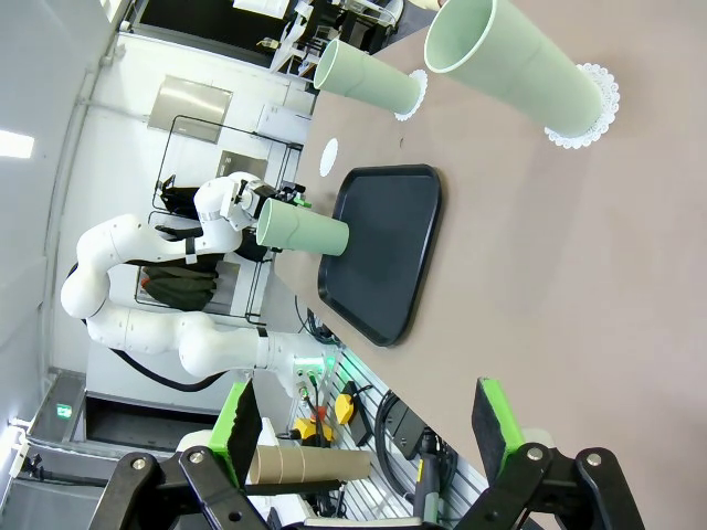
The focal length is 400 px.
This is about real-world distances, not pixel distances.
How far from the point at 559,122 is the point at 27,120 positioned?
3759mm

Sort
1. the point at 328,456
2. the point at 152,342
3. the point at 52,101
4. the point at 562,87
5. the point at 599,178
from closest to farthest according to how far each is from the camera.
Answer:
1. the point at 562,87
2. the point at 599,178
3. the point at 328,456
4. the point at 152,342
5. the point at 52,101

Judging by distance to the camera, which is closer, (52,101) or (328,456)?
(328,456)

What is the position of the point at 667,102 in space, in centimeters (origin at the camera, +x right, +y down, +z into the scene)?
(26.3, -14.9, 23.9)

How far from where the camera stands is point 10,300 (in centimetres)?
273.0

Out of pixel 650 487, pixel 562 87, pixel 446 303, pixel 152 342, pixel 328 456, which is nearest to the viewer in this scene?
pixel 650 487

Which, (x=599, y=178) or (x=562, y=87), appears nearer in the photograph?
(x=562, y=87)

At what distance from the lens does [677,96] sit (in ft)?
0.752

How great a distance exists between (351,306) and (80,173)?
4264mm

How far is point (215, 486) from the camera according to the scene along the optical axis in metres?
0.088

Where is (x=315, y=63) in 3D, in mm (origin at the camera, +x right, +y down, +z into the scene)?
(-318, -1740, 2914)

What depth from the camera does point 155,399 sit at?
13.806 feet

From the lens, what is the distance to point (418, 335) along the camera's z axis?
20.11 inches

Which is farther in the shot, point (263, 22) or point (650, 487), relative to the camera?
point (263, 22)

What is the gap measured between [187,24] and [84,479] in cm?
468.0

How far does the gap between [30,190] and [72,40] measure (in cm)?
145.9

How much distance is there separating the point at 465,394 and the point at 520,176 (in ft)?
0.797

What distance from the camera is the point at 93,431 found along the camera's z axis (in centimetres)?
430.1

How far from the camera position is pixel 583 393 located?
0.289m

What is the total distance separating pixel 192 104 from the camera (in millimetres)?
3803

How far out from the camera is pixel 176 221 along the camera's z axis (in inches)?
157.27

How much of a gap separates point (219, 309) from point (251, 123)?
214.1 centimetres

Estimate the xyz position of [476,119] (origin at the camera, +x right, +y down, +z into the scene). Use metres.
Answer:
(0.156, -0.204, 0.471)
